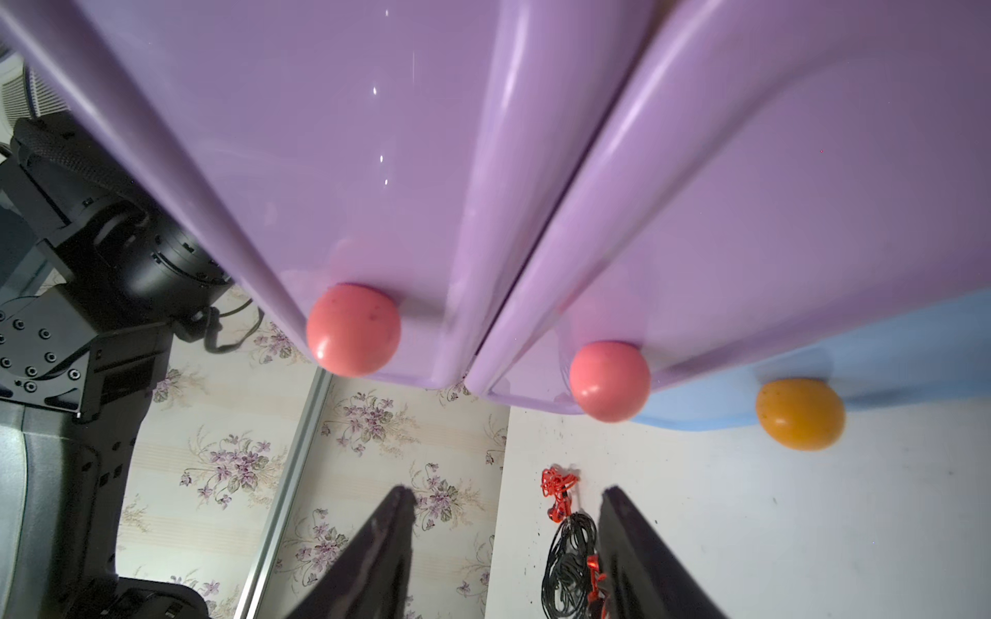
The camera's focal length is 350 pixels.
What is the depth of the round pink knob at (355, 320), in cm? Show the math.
Real span ≈ 2.2 cm
Edge pixels: (341, 375), (365, 287)
Apparent span = √((365 − 341)² + (375 − 287)²) = 91 px
Depth = focal length × real span / apparent span = 350 × 2.2 / 91 = 8.5 cm
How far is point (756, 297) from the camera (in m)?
0.07
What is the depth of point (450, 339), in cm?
11.5
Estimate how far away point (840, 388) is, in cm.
12.2
